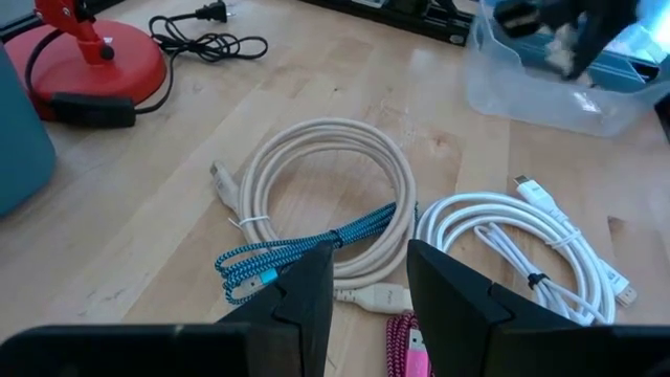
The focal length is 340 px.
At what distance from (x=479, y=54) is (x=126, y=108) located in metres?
0.364

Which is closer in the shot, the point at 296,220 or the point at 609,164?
the point at 296,220

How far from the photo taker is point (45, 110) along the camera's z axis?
0.301 m

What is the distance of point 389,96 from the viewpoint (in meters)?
0.392

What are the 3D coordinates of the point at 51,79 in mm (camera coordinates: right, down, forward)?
(-260, -103, 304)

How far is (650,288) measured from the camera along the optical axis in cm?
27.1

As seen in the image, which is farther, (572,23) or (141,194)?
(572,23)

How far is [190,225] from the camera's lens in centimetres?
26.0

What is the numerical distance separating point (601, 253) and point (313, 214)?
24.8 cm

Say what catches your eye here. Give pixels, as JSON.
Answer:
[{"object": "coiled cables", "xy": [326, 199]}]

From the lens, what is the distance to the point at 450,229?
0.918 ft

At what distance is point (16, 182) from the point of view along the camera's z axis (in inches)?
9.36

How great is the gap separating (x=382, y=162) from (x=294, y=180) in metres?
0.080

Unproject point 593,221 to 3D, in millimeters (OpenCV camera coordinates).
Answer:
(235, 27, 309)

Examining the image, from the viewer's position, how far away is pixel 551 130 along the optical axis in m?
0.388

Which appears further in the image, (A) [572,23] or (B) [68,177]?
(A) [572,23]

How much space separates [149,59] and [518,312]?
397 mm

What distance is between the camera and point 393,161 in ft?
0.858
